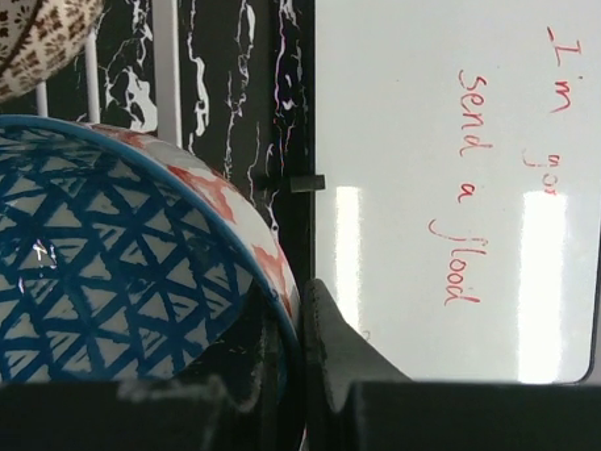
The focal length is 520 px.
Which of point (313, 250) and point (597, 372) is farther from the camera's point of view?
point (597, 372)

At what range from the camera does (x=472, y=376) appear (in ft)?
1.67

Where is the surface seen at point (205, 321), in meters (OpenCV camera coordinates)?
(-0.030, 0.030, 0.162)

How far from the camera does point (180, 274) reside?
6.37 inches

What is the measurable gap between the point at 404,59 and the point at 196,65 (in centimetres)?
19.2

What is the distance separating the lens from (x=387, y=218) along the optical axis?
1.528 ft

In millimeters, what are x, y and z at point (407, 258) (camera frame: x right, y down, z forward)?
(98, 30, 475)

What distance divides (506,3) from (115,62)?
1.141 ft

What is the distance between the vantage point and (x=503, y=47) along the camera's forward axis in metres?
0.46

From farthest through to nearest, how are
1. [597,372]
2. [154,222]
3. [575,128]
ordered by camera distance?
[597,372] > [575,128] > [154,222]

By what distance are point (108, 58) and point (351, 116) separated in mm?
219

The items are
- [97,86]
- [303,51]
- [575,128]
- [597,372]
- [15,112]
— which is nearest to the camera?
[15,112]

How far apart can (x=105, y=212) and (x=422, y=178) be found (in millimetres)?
354

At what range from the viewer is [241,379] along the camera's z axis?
7.7 centimetres

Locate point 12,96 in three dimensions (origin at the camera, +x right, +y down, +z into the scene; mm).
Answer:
(-82, -37, 146)

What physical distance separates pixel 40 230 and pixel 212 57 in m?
0.24

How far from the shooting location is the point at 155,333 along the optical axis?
0.17m

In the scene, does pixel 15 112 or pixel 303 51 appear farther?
pixel 303 51

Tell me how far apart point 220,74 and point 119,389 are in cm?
36.0

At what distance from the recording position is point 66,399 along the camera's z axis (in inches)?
1.30

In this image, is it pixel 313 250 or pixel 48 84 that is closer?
pixel 48 84

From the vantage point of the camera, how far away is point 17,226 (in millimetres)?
156

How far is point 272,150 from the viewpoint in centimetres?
43.2
